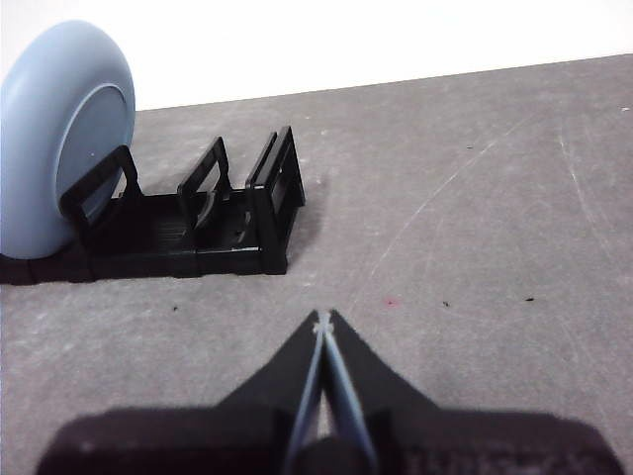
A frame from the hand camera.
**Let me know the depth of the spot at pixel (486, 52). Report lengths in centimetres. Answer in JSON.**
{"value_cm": 70.9}

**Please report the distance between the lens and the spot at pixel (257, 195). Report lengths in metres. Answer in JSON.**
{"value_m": 0.315}

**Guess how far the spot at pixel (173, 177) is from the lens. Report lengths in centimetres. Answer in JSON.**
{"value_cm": 53.7}

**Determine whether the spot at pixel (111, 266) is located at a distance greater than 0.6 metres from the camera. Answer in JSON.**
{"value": false}

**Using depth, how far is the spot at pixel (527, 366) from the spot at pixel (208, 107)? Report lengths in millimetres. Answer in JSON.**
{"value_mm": 664}

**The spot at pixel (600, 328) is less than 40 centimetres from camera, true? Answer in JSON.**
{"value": true}

